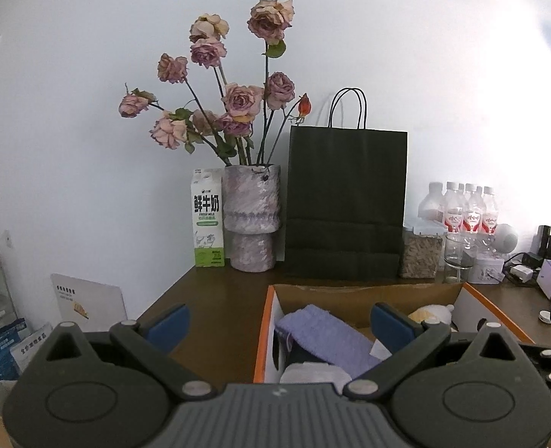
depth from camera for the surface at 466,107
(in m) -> 0.581 meters
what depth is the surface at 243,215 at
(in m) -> 0.608 meters
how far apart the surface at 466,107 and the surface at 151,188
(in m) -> 0.903 meters
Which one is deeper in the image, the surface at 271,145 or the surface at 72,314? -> The surface at 72,314
